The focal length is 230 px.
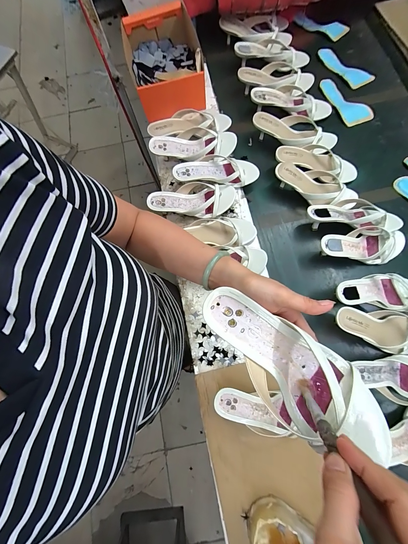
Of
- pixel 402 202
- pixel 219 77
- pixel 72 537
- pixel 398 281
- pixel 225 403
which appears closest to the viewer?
pixel 225 403

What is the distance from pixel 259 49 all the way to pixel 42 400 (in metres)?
1.108

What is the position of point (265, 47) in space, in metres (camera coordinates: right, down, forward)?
(0.218, -0.794, 0.802)

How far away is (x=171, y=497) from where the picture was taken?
1.108 m

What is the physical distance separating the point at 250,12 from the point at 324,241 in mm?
855

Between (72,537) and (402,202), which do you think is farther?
(72,537)

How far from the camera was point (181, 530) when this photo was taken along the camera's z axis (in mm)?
1034

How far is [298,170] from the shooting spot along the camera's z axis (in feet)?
2.051

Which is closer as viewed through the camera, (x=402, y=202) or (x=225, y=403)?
(x=225, y=403)

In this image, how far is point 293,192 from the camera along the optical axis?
66.9 centimetres

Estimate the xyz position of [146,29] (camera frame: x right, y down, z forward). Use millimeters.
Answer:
(-182, -772, 723)

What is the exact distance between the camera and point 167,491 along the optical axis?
1.115 m

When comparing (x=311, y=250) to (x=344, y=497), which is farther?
(x=311, y=250)

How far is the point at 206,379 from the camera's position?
1.739 ft

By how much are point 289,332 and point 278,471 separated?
0.405 m

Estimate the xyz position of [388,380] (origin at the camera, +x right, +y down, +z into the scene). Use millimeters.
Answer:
(412, 241, 505)

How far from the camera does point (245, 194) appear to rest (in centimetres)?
65.0

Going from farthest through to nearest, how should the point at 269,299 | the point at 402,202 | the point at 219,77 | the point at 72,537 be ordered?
the point at 72,537, the point at 219,77, the point at 402,202, the point at 269,299

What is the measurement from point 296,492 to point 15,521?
0.509m

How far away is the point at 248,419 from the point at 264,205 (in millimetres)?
546

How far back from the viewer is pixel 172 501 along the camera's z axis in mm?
1104

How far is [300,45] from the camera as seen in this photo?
88.5 centimetres

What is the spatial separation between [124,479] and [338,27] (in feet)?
7.330
